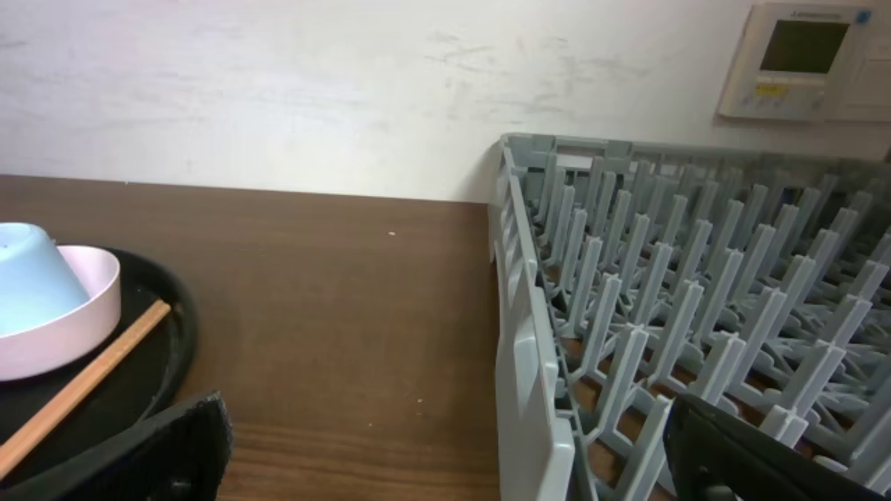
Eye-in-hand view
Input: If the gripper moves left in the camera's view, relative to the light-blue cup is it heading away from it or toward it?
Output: toward it
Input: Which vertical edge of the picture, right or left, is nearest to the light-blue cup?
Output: left
